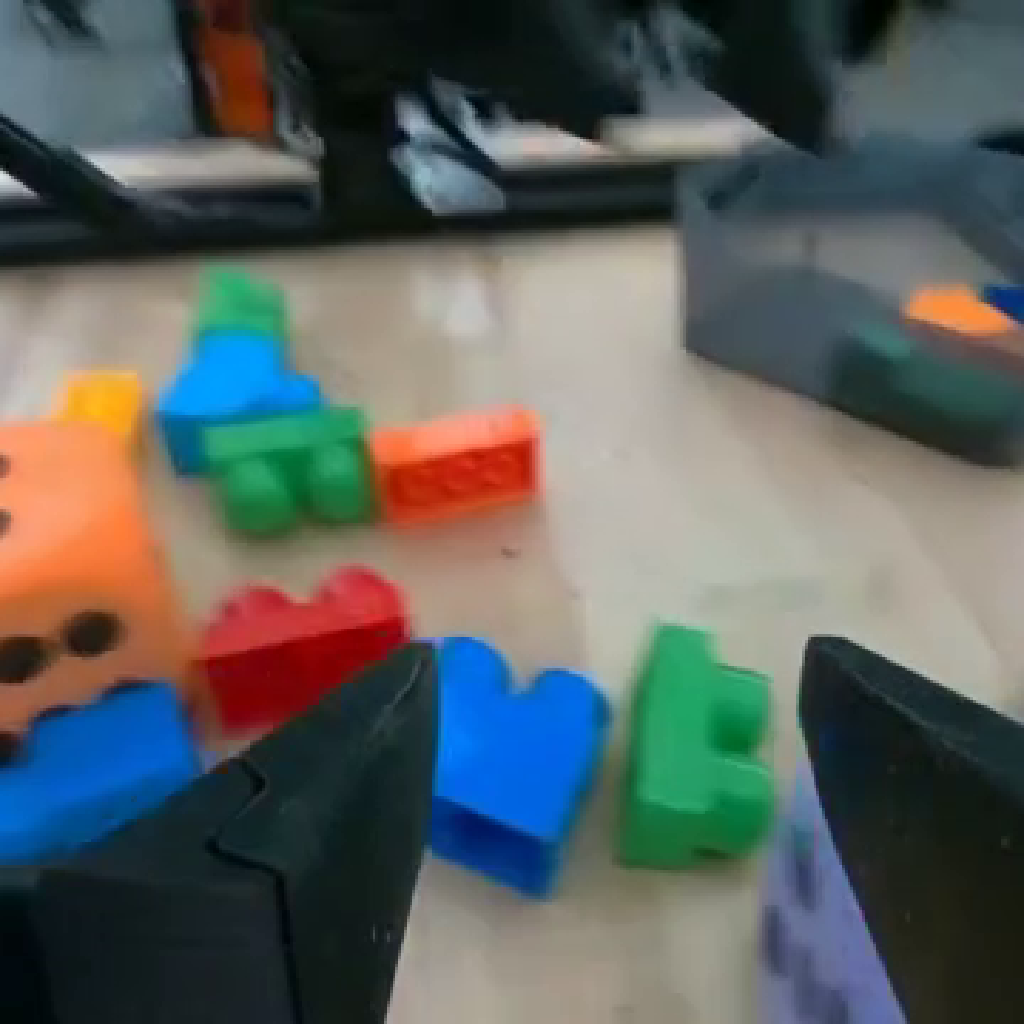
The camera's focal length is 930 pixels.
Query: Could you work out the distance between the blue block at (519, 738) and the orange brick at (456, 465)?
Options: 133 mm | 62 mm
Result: 133 mm
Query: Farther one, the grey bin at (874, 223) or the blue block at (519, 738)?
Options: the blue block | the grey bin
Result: the grey bin
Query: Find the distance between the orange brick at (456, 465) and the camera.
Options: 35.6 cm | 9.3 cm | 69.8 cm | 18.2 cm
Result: 35.6 cm
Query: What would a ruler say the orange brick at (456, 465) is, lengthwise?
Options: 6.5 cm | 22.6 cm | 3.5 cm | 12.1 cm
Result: 6.5 cm
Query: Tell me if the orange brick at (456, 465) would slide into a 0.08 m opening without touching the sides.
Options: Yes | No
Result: Yes
